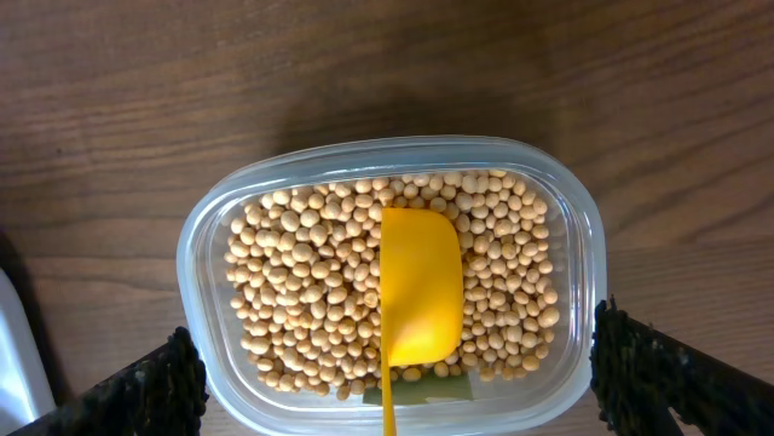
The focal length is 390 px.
1. remaining TCP advance to the stiff scoop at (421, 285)?
a. 30 mm b. 52 mm
b.
2. fingertips to the beans, forward component along the tool axis only?
a. 141 mm b. 32 mm c. 67 mm
c.
3. Does the beans lie left or right of the jaws?
a. left b. right
a.
